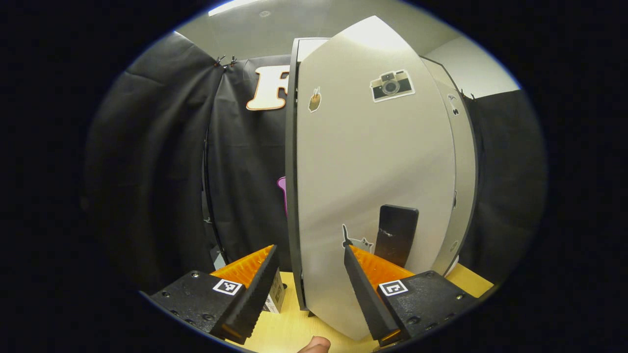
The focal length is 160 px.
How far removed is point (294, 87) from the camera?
276 mm

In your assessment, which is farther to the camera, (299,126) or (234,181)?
(234,181)

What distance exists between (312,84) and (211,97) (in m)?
0.611

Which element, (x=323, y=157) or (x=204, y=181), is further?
(x=204, y=181)

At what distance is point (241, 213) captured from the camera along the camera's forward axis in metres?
0.633

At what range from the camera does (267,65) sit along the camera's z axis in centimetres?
57.4

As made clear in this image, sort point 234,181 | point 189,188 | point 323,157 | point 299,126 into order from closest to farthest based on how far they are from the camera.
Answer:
point 323,157 → point 299,126 → point 189,188 → point 234,181

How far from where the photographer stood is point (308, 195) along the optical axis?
0.845 feet

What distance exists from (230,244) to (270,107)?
732mm

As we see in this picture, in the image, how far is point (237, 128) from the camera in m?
0.609

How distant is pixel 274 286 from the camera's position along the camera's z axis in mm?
416

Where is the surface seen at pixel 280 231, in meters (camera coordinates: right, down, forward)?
(-0.147, 0.267, 0.661)

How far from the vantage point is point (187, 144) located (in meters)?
0.468

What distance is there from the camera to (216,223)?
588 mm

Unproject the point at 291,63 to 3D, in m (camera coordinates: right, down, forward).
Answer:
(-0.052, -0.320, 0.278)

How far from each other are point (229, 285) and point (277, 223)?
0.624 metres

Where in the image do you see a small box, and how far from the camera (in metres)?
(275, 294), 0.407 metres

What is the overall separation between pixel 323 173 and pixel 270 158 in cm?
45.2
